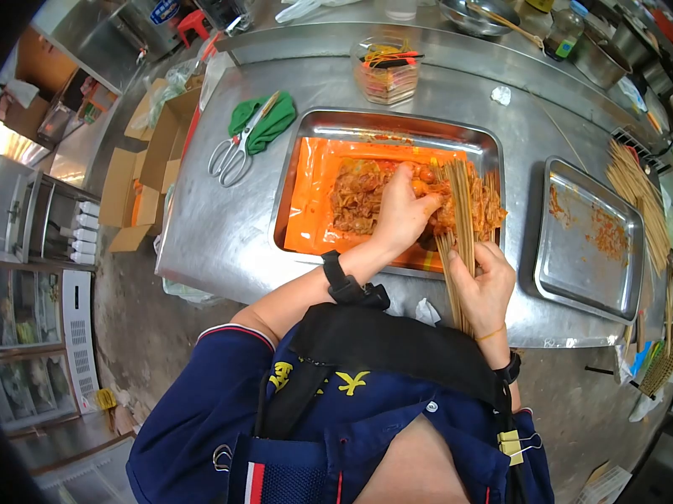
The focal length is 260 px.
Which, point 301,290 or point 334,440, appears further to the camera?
point 301,290

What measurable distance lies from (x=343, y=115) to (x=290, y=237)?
0.26 metres

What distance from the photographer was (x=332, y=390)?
0.18 meters

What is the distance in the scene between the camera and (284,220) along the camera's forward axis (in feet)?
1.47

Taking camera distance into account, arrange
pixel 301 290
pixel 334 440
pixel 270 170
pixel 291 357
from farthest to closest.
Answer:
pixel 270 170 > pixel 301 290 > pixel 291 357 > pixel 334 440

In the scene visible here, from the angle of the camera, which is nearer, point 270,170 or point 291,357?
point 291,357

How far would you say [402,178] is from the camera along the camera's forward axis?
0.29 metres

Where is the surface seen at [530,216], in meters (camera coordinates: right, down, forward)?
(0.382, -0.070, 0.404)

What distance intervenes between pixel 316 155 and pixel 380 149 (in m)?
0.12

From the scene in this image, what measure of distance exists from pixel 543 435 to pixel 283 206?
5.210 ft

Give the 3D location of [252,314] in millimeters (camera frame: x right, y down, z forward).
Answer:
(-104, 77, 303)

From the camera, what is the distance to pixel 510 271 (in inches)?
9.93

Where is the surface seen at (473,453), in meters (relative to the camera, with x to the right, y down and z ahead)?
(0.091, 0.141, 0.120)

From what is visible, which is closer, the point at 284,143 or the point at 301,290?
the point at 301,290

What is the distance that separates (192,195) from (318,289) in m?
0.41

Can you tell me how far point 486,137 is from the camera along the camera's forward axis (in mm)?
403

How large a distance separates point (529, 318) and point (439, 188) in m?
0.31

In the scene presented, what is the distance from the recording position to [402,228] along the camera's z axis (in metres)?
0.28

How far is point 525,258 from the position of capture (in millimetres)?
395

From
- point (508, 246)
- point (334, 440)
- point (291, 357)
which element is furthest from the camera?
point (508, 246)

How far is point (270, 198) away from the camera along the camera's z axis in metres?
0.48

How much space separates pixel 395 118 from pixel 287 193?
0.816 feet

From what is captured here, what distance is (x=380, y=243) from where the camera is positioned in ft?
0.95
